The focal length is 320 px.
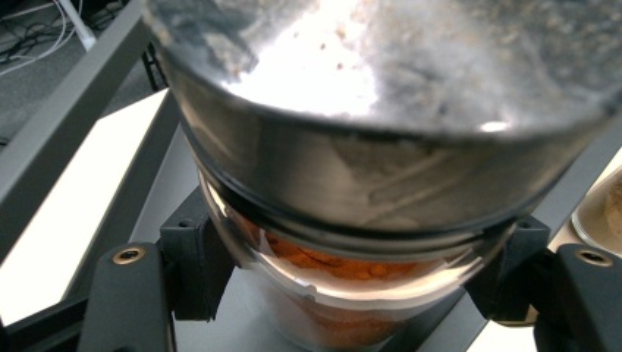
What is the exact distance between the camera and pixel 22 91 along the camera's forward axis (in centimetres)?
146.8

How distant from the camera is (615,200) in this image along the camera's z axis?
0.764 feet

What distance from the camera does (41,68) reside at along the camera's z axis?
1587 mm

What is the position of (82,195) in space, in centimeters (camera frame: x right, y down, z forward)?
(-23.8, 2.0, 33.0)

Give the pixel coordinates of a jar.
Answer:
[352, 220]

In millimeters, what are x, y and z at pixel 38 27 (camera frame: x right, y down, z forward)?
(-1587, -871, 1844)

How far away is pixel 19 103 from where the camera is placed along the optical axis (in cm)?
141.2

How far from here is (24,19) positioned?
183.8 cm

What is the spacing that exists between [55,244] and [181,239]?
31.0 centimetres

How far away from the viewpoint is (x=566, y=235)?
26.3 cm

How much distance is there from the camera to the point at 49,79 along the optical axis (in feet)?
5.009

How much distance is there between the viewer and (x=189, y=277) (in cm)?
7.4
